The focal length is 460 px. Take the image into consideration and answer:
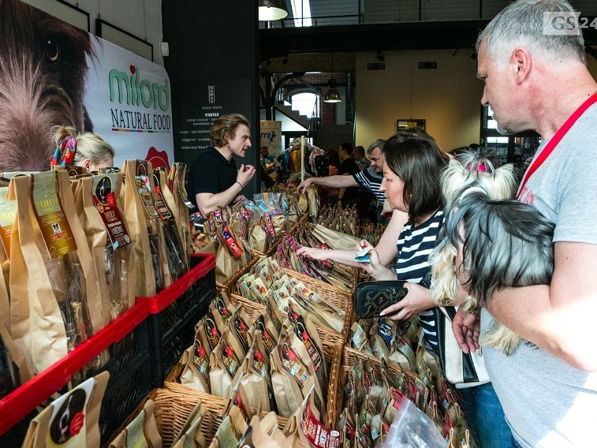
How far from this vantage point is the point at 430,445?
119 centimetres

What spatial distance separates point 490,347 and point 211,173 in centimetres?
260

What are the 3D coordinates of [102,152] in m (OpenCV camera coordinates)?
(-1.20, -0.44, 2.83)

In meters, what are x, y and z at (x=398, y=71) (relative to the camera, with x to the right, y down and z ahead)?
(2.69, -4.09, 12.25)

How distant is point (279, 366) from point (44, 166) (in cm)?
350

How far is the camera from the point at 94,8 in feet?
14.9

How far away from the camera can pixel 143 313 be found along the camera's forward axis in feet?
3.68

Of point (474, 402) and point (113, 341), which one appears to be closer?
point (113, 341)

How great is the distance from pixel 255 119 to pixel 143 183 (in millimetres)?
4574

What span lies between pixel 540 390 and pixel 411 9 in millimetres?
10954

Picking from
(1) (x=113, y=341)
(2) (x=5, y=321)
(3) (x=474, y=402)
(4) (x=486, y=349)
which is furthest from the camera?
(3) (x=474, y=402)

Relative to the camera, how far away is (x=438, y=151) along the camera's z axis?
194 cm

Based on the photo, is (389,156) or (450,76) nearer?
(389,156)

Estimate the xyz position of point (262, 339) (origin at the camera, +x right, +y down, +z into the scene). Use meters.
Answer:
(-0.11, 0.36, 1.44)

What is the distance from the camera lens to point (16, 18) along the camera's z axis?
3469 millimetres

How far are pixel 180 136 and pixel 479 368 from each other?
520 cm

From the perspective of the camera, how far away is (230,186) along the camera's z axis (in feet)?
11.6

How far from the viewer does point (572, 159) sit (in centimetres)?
85

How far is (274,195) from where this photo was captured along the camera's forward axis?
346cm

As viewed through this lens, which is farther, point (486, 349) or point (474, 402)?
point (474, 402)

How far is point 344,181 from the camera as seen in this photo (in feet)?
15.4

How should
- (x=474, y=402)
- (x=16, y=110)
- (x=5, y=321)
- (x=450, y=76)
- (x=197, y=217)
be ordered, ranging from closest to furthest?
1. (x=5, y=321)
2. (x=474, y=402)
3. (x=197, y=217)
4. (x=16, y=110)
5. (x=450, y=76)

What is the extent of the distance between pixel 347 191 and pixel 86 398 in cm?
639
